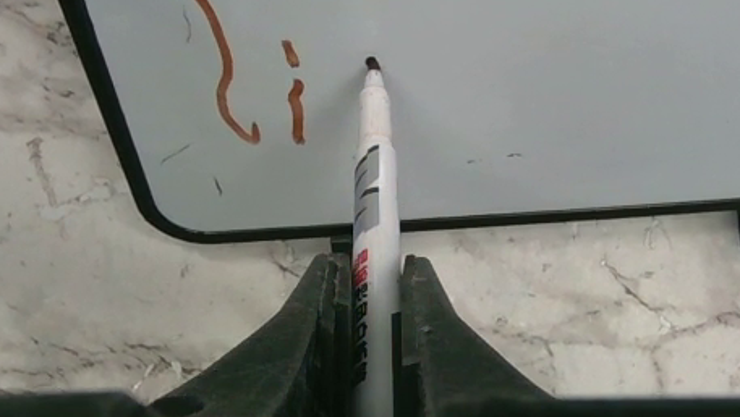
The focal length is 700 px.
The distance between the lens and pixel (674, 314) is 10.4 inches.
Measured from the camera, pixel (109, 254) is 10.3 inches away.
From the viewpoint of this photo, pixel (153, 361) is 10.1 inches away.
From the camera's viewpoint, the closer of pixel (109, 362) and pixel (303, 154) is pixel (303, 154).
